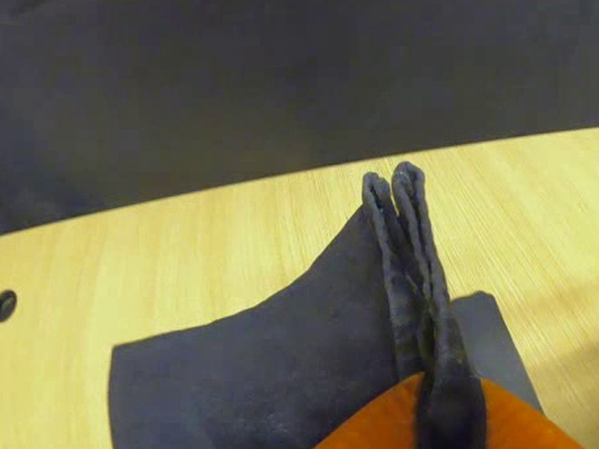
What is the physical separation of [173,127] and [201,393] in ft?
1.120

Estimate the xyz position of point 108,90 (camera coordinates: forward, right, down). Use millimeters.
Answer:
(446, -244, -169)

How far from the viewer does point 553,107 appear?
0.502 m

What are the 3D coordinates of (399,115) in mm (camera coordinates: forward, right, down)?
(503, 120, -156)

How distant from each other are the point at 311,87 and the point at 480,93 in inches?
8.49

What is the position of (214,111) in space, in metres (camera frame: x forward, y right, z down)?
(0.485, -0.110, -0.147)

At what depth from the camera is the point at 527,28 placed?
38.9 cm

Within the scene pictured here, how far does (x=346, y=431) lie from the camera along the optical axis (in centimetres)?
11.2

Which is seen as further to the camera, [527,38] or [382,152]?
[382,152]

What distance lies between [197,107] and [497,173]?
392 mm

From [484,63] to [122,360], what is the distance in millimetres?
548

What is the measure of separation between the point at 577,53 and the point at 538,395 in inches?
18.80

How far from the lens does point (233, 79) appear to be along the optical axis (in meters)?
0.450

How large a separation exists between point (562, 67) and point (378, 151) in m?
0.286

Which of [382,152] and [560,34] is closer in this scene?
[560,34]

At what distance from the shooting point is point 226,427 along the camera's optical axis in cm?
29.3

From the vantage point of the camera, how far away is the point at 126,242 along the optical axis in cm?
53.6

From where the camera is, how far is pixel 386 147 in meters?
0.549

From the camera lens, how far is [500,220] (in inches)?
17.16

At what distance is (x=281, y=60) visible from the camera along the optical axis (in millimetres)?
432
